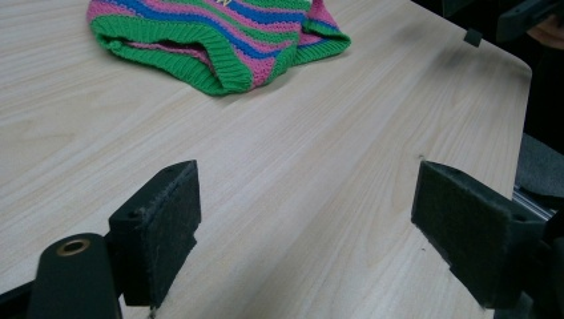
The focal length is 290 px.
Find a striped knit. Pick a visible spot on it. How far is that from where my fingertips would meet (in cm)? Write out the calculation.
Where the fingertips would meet: at (306, 178), depth ~ 11.4 cm
Striped knit: at (226, 43), depth ~ 21.2 cm
Ahead = object depth - fingertip depth = 21.2 - 11.4 = 9.8 cm
Right of the fingertips ~ -5.0 cm
Down from the fingertips ~ -9.3 cm
Straight-line distance = sqrt(ahead**2 + right**2 + down**2) = sqrt(9.8**2 + (-5.0)**2 + (-9.3)**2) = 14.4 cm
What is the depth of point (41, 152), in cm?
15.0
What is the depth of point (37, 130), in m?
0.156
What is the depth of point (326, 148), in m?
0.200
